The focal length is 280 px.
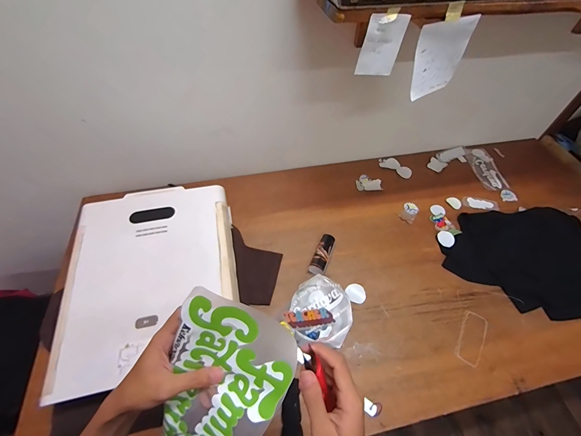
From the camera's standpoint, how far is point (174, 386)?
311 millimetres

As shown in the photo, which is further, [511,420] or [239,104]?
[511,420]

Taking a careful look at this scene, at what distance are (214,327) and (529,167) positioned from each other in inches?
59.36

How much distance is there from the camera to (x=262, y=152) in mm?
1132

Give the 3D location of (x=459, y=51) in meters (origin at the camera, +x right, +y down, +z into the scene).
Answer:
(0.353, -0.346, 0.588)

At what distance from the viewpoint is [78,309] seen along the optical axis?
2.161 feet

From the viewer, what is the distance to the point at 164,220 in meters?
0.796

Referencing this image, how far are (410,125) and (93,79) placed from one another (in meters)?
1.110

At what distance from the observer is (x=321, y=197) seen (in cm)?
108.8

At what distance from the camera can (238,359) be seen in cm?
31.9

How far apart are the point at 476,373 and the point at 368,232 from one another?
496 mm

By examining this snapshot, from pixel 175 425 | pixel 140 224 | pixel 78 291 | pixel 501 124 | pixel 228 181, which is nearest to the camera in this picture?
pixel 175 425

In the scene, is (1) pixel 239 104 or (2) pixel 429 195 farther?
(2) pixel 429 195

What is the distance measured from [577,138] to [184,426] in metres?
1.759

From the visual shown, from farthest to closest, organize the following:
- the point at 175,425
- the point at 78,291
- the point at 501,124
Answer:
1. the point at 501,124
2. the point at 78,291
3. the point at 175,425

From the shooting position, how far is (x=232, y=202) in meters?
1.036

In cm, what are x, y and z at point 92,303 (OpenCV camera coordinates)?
(-46.8, 20.1, 66.5)

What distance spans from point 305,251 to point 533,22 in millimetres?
1109

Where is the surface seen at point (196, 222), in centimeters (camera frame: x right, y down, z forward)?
(-25.9, 1.2, 78.0)

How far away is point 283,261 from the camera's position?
3.049 feet

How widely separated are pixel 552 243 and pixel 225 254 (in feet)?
3.589

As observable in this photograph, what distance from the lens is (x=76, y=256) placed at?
2.440 feet
